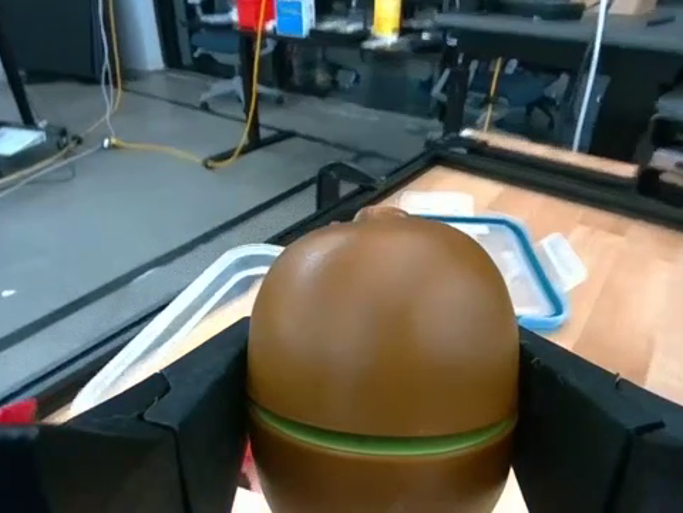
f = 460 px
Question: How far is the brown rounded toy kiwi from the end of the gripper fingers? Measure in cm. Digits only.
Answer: 3.7

